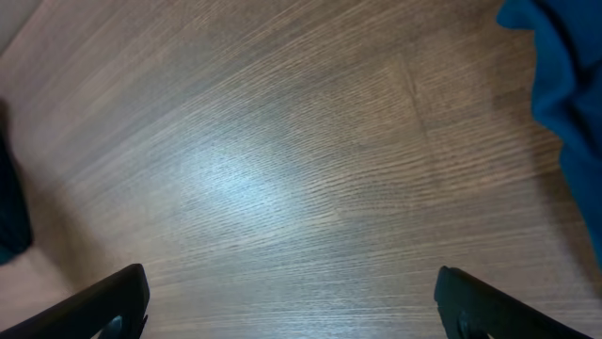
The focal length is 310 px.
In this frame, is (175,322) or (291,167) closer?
(291,167)

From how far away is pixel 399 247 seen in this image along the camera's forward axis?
215 mm

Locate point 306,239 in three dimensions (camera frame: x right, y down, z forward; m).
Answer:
(0.006, 0.058, 0.248)

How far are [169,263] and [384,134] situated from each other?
0.259 m

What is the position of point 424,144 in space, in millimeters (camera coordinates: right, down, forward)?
(84, -16, 202)

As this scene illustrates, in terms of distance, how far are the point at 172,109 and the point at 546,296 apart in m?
0.330

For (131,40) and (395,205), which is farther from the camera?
(131,40)

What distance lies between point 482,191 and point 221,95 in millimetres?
219

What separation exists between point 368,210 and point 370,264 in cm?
4.0

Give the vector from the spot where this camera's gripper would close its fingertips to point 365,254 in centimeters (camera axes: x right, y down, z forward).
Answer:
(5.0, 2.9, 13.2)

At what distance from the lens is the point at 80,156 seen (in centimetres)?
38.7

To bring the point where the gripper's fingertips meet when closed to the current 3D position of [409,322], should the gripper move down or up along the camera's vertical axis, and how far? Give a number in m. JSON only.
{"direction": "down", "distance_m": 0.075}

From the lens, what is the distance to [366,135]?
0.720ft

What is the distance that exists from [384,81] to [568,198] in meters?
0.127

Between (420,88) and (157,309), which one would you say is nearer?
(420,88)

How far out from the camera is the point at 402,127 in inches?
8.19

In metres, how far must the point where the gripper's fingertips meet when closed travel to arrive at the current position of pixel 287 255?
0.167

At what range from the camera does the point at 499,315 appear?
68 millimetres

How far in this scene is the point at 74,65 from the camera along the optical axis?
1.237ft

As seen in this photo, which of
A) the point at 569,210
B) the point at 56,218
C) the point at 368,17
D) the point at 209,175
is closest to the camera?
the point at 569,210

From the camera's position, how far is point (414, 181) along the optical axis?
0.680 feet

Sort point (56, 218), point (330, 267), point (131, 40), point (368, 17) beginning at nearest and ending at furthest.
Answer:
point (368, 17), point (330, 267), point (131, 40), point (56, 218)

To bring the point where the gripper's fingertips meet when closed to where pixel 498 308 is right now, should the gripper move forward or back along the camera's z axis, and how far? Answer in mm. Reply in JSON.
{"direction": "back", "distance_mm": 26}

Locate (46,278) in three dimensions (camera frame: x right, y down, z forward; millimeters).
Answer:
(-376, 164, 451)

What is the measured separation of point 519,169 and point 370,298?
0.133 m

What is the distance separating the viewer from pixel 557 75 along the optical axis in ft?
0.465

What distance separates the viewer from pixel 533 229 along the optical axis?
7.03 inches
